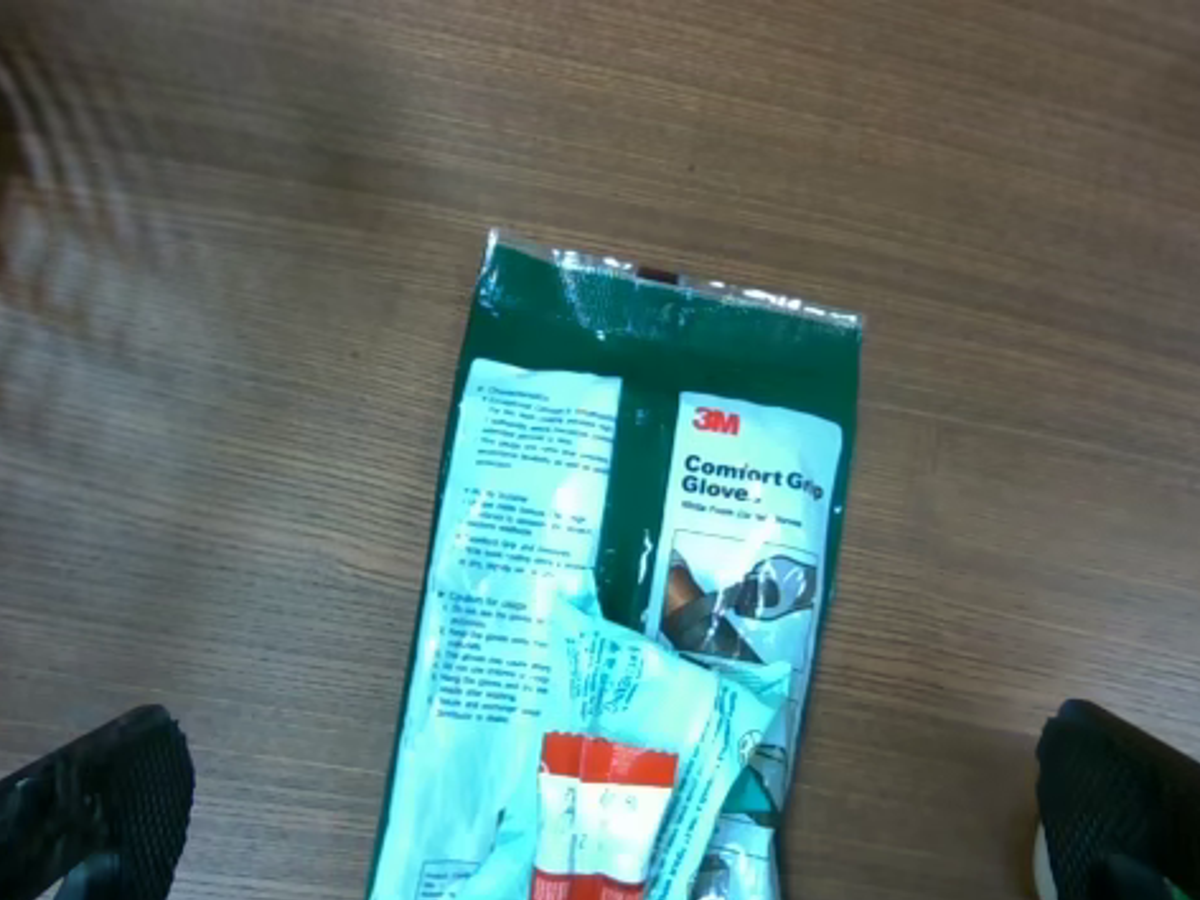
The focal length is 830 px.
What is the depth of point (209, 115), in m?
0.284
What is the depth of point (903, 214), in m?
0.317
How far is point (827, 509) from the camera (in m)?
0.280
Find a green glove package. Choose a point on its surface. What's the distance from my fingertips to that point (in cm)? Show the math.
Where the fingertips would meet: pixel (614, 751), depth ≈ 9.5 cm
Green glove package: pixel (644, 484), depth ≈ 26.9 cm
Forward = object depth - fingertip depth = 26.9 - 9.5 = 17.4 cm
Right of the fingertips ≈ 0.8 cm
Down from the fingertips ≈ -2.6 cm
Straight-line distance = √(forward² + right² + down²) = √(17.4² + 0.8² + (-2.6)²) = 17.6 cm
